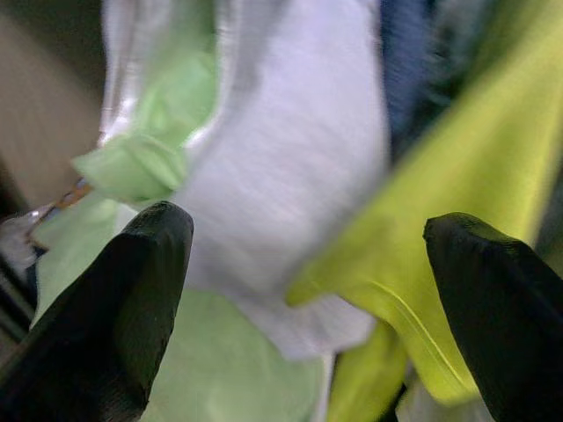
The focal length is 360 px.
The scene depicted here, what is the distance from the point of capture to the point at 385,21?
0.447 feet

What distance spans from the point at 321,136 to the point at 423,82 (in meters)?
0.052

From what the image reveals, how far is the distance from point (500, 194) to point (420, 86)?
60 millimetres

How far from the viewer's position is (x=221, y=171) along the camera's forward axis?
16.5cm

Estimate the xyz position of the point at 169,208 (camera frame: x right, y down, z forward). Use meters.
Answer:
(-0.030, 0.000, 0.096)

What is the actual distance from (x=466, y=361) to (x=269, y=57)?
117mm

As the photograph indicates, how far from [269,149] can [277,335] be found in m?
0.137

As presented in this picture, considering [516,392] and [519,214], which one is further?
[519,214]

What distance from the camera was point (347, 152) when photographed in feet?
0.476

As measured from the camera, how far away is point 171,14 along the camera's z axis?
0.199 meters

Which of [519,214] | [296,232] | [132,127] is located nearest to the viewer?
[519,214]

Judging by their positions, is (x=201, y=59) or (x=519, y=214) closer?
(x=519, y=214)

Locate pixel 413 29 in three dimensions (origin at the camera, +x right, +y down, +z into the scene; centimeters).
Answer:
(5.3, -7.1, 14.2)

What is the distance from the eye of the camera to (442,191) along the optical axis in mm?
124

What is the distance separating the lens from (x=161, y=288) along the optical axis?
3.04 inches

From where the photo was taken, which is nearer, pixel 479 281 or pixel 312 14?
pixel 479 281

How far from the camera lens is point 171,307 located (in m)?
0.088

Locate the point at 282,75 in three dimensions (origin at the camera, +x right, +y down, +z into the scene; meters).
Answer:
(0.000, -0.050, 0.136)

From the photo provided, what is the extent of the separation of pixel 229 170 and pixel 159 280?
9.4 cm

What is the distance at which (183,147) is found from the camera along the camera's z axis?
0.227m

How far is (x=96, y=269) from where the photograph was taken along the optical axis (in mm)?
66

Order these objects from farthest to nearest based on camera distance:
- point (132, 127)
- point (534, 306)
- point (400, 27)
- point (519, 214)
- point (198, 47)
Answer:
point (132, 127)
point (198, 47)
point (400, 27)
point (519, 214)
point (534, 306)
